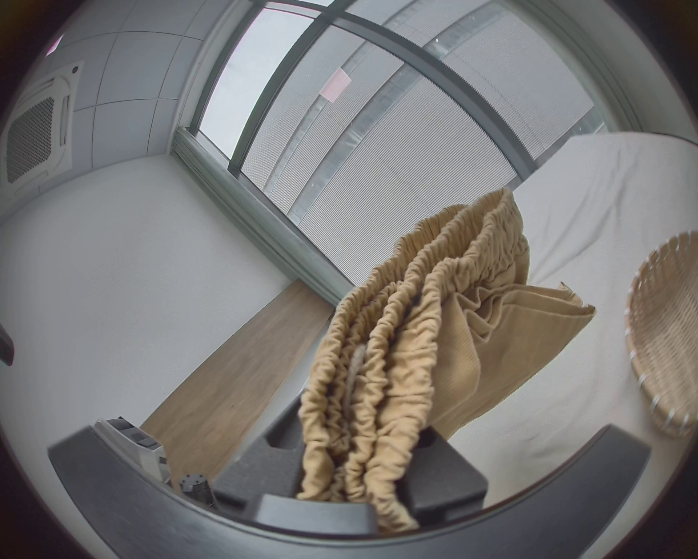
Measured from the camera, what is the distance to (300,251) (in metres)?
1.330

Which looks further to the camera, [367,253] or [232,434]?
[367,253]

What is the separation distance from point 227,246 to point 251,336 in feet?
2.508

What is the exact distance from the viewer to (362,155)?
3.463 feet

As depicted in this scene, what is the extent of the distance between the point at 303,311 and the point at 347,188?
0.908 meters

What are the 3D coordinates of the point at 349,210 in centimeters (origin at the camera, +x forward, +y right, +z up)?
(125.8, 1.0, 47.5)

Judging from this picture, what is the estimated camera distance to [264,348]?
1004 millimetres

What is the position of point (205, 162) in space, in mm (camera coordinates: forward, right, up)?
(1204, -1226, 1002)

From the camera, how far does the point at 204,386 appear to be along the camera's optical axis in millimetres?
697

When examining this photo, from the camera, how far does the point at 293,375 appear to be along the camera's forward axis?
1044mm

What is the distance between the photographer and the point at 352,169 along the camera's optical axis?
1121 millimetres

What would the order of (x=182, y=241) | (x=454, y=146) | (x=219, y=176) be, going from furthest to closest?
(x=219, y=176), (x=182, y=241), (x=454, y=146)

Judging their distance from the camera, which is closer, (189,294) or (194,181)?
(189,294)

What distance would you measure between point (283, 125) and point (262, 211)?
2.138ft

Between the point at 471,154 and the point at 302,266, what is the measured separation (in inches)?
52.65

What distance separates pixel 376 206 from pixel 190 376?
1.426 m

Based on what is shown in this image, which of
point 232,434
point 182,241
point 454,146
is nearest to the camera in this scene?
point 232,434

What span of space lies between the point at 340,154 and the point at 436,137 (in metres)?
0.607

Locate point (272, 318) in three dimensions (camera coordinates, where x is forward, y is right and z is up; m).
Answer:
(1.157, -0.489, -0.247)

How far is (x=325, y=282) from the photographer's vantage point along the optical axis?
140.1cm

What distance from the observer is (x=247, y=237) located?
4.739 feet

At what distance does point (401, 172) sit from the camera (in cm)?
102.8

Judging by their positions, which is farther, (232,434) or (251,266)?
(251,266)
